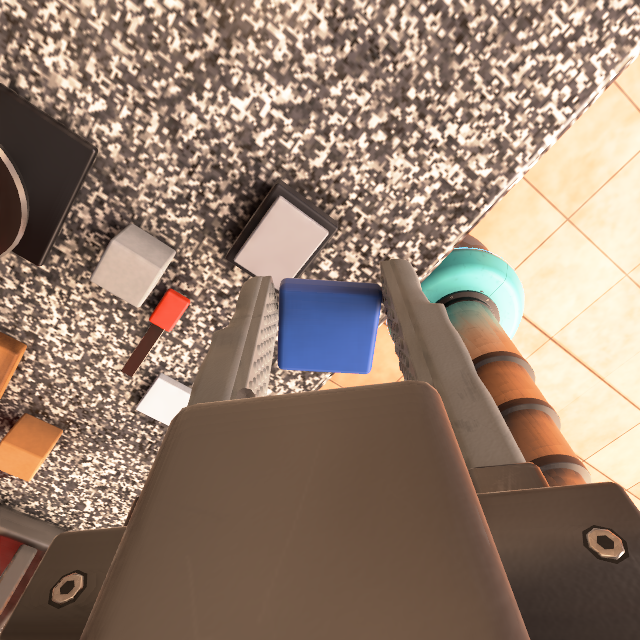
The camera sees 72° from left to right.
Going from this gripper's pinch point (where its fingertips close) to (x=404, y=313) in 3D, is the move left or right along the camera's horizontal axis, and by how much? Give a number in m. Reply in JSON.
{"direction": "right", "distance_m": 0.021}

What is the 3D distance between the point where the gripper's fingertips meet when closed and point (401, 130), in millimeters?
277

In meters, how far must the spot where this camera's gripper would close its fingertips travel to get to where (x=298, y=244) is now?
0.248

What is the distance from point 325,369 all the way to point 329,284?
36 mm

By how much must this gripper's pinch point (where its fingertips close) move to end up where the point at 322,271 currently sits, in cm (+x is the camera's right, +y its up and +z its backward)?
(-0.1, 3.8, -28.6)

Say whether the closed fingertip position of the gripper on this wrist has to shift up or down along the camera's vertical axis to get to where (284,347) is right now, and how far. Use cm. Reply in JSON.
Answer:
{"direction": "down", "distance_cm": 2.3}

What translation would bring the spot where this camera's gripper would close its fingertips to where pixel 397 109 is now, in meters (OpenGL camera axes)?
(0.063, 0.168, -0.211)

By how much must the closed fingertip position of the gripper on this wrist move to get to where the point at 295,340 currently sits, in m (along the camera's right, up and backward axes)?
(-0.012, -0.020, -0.001)

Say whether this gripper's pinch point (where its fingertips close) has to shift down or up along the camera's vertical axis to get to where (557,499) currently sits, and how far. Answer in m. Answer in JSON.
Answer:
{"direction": "down", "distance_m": 0.036}

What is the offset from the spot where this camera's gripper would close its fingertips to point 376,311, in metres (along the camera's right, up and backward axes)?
(0.018, -0.009, 0.005)

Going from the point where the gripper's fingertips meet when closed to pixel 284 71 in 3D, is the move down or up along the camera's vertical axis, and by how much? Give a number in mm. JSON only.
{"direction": "up", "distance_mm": 193}

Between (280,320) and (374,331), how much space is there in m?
0.036

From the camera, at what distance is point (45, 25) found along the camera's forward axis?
348 millimetres

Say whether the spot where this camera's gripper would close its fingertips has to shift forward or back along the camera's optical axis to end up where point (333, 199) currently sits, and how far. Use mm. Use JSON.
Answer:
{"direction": "forward", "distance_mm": 249}

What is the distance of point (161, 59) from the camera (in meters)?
0.360

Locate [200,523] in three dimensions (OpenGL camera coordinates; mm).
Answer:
(-10, -17, -37)

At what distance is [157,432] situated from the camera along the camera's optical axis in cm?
56.4

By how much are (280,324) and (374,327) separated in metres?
0.035

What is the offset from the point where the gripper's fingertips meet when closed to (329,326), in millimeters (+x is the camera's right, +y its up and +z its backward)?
(0, -15, 2)

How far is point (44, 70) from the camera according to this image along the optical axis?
36.4cm
